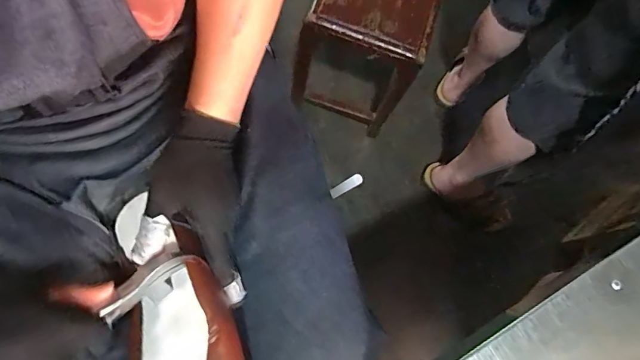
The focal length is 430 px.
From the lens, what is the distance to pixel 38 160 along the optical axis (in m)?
0.378

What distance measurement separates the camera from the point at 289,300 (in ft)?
1.226

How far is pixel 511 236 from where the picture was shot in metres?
0.965

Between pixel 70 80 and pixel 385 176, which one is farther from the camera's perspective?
pixel 385 176

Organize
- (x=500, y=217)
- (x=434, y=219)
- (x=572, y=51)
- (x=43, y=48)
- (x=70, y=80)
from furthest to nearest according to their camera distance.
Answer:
(x=434, y=219), (x=500, y=217), (x=572, y=51), (x=70, y=80), (x=43, y=48)

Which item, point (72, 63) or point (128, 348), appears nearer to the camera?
point (72, 63)

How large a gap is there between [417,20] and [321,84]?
372 mm

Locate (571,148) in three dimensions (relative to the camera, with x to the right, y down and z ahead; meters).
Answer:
(0.436, -0.054, 0.744)

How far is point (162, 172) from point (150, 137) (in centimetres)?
4.6

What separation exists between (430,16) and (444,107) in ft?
1.303

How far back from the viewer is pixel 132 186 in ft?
1.374

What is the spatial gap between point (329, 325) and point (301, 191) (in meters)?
0.127

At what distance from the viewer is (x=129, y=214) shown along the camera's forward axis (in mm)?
420

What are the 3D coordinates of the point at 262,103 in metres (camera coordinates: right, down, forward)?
(-0.059, -0.080, 0.444)

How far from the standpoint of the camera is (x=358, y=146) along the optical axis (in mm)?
1242

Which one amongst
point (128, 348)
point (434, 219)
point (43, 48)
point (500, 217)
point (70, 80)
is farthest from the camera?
point (434, 219)

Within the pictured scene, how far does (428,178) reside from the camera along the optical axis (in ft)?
3.727

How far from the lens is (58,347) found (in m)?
0.267

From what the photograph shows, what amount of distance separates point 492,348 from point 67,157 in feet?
1.348

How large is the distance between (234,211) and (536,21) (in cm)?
70.3

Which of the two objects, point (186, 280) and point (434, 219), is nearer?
point (186, 280)

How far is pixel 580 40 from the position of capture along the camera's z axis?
681 millimetres

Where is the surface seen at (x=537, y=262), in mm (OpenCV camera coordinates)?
(471, 179, 929)
